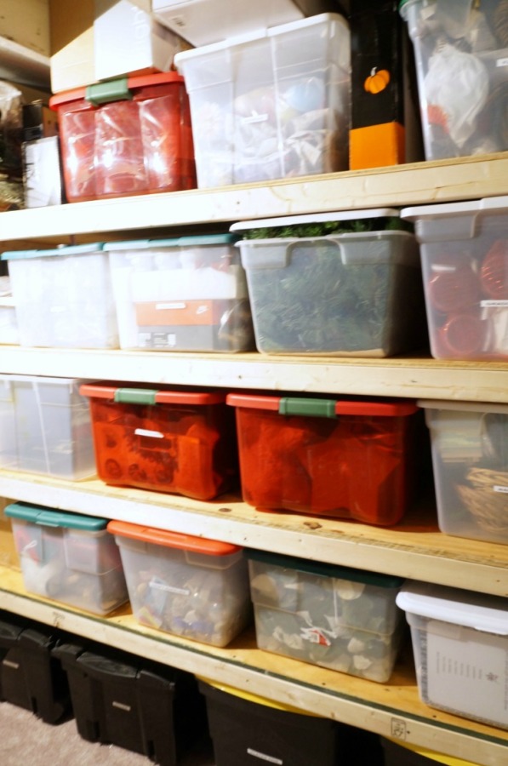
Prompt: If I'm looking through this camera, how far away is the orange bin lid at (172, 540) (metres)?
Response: 2.060

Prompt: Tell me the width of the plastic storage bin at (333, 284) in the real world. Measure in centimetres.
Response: 45.1

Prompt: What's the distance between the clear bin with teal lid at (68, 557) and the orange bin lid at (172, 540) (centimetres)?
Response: 43.4

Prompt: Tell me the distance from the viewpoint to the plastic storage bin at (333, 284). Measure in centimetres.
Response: 181.1

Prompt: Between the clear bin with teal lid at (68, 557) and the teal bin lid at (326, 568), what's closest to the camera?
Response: teal bin lid

